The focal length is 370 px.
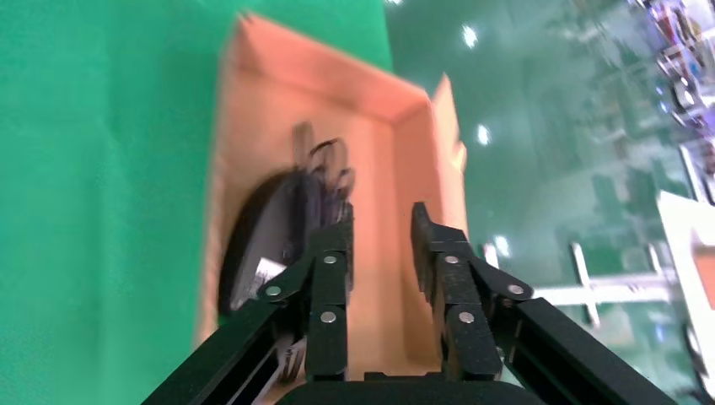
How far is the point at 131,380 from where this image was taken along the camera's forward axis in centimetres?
18.9

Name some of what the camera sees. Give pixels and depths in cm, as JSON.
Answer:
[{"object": "mouse", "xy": [271, 228], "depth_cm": 24.0}]

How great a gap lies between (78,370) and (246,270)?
0.092 meters

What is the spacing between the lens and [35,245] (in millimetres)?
182

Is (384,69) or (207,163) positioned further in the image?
(384,69)

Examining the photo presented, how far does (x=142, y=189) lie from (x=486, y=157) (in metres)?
1.607

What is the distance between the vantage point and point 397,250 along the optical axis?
0.330 m

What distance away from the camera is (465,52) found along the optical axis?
1792 mm

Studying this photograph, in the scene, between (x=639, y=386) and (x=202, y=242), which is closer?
(x=639, y=386)

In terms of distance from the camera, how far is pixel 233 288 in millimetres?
216

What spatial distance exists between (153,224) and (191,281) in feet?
0.133

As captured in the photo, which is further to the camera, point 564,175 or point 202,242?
point 564,175

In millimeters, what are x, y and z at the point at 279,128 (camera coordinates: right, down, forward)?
(-63, -61, 286)

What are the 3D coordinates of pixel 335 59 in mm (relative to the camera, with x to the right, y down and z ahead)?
(-19, -115, 287)

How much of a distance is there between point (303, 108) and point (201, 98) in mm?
81

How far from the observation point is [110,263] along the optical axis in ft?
0.646

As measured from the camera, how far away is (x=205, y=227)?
23.4 centimetres

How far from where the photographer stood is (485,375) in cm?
7.1
